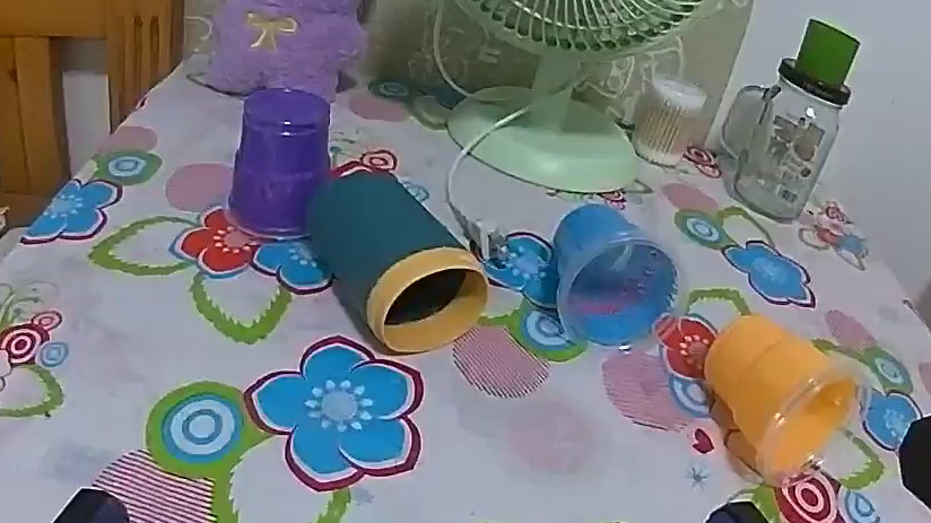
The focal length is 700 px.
If this photo were placed immediately to the right of another photo, would the orange cup at (788,399) be closer to the join than to this photo's outer edge?
no
Would a rightward swipe starting at the purple cup at (279,165), as seen by the camera, head toward the green lid at (826,52)?
yes
From the viewpoint of someone looking back toward the camera, is the purple cup at (279,165) right of the green lid at (826,52)?
yes
